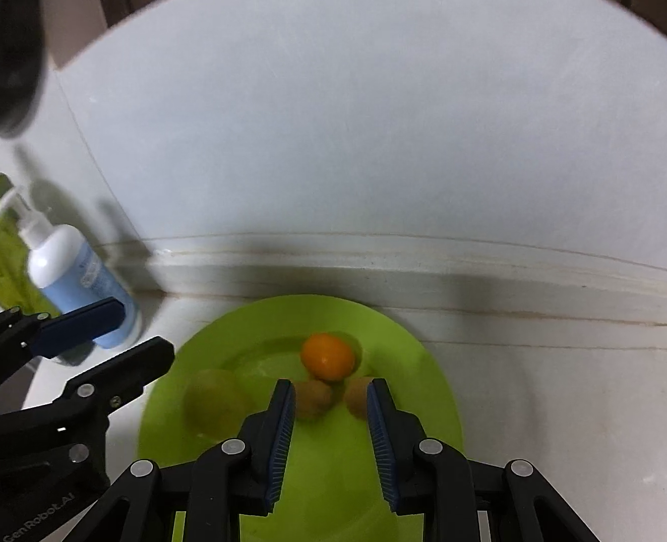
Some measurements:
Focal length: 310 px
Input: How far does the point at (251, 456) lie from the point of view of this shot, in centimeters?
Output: ~7.1 cm
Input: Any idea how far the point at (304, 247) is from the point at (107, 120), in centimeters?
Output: ~18.6 cm
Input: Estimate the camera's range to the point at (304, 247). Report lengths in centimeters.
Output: ~23.4 cm
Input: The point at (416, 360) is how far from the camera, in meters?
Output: ~0.193 m
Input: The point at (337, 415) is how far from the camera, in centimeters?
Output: ~18.8 cm
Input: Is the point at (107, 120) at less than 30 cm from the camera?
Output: Yes
